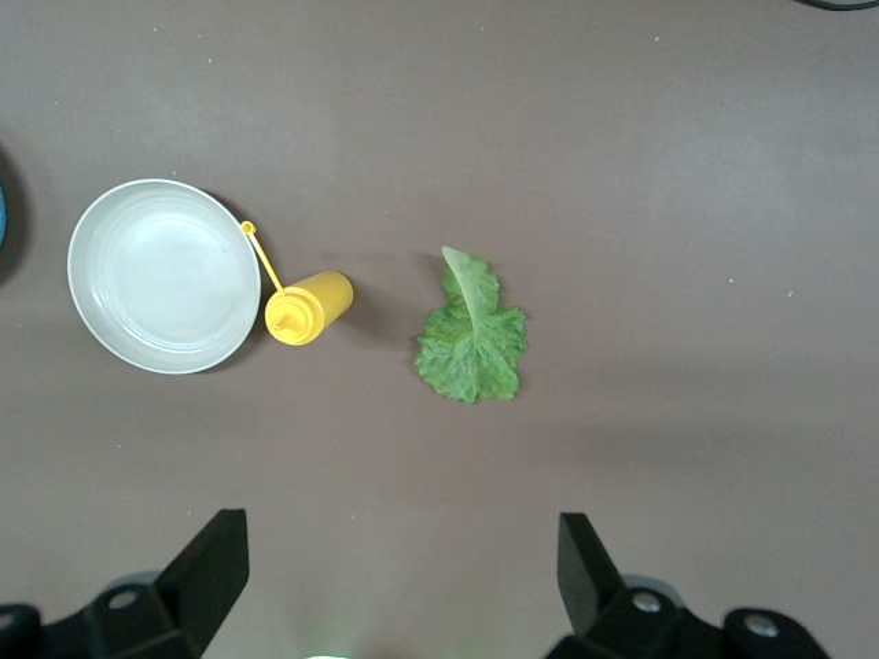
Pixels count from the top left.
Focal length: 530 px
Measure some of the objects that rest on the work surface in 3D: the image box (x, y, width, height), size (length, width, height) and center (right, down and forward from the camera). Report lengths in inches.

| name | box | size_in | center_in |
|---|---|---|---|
| yellow plastic bottle | [240, 221, 113, 125] | [3.9, 1.9, 6.0] | [-5.0, -1.8, 18.9] |
| green lettuce leaf | [415, 247, 112, 157] | [6.0, 4.3, 1.6] | [1.5, 0.1, 21.4] |

